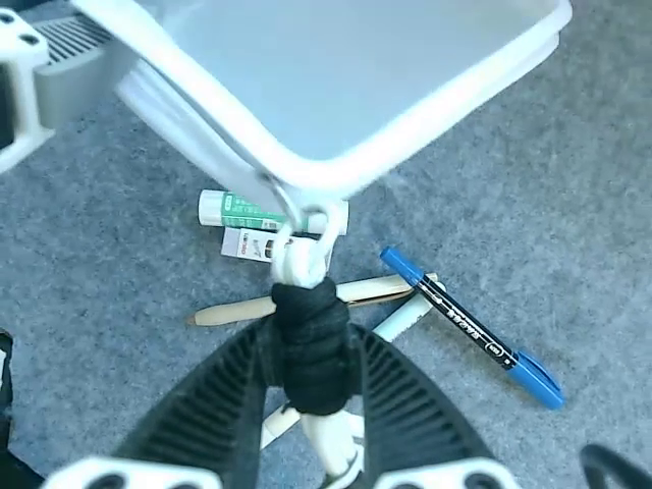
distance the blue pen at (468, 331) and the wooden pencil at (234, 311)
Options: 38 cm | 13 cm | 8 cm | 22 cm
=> 13 cm
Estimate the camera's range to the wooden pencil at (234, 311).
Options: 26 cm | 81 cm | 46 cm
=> 26 cm
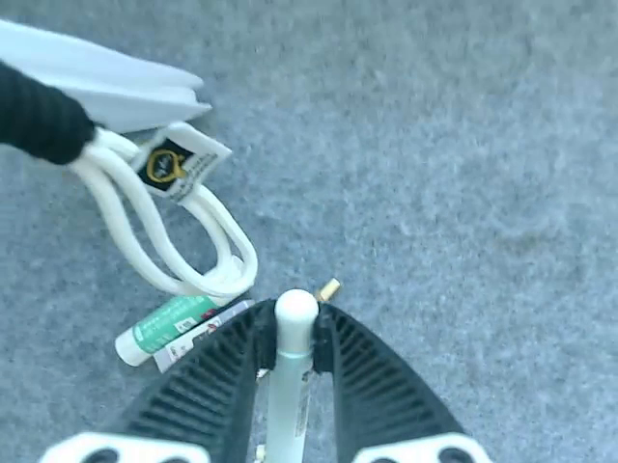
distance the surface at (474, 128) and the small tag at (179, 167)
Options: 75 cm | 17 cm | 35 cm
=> 17 cm
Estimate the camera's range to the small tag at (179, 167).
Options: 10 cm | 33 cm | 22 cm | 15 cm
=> 15 cm
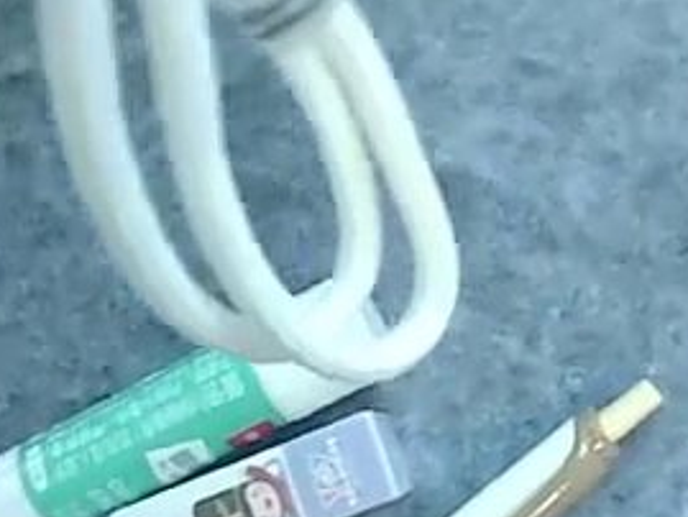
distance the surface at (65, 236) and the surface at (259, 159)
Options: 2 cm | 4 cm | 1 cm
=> 4 cm
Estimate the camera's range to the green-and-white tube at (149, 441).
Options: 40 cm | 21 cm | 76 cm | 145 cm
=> 21 cm
